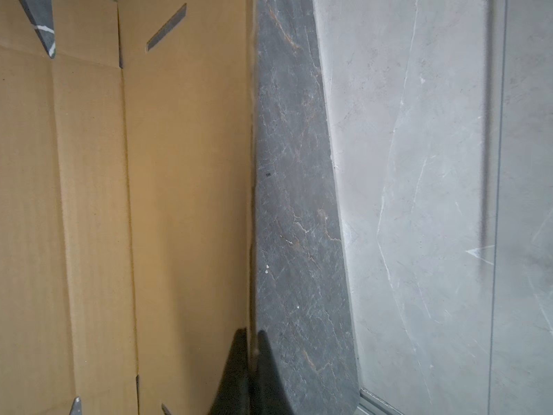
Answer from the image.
In terms of depth, which comes first from the camera: pixel column 467, row 320 or pixel column 250, row 352?
Answer: pixel column 250, row 352
What's the distance from my viewpoint to pixel column 472, row 197, in cm? A rough figure will do. Leave out the unit.
Answer: 38
Can you tell how far pixel column 343, row 77 is from the camera, in cm? A rough figure will do. Leave out the unit.
Answer: 43
What's the as-the-crow-flies distance from pixel column 467, row 320 to pixel column 512, row 400, in cm? A rough figure will do. Leave out the unit.
Answer: 14
Is pixel column 307, row 350 located more distant from the camera compared to pixel column 12, row 96?
Answer: yes
depth from camera for pixel column 512, row 400
Give it in cm. A rough figure will do. Leave out the unit.
Answer: 43
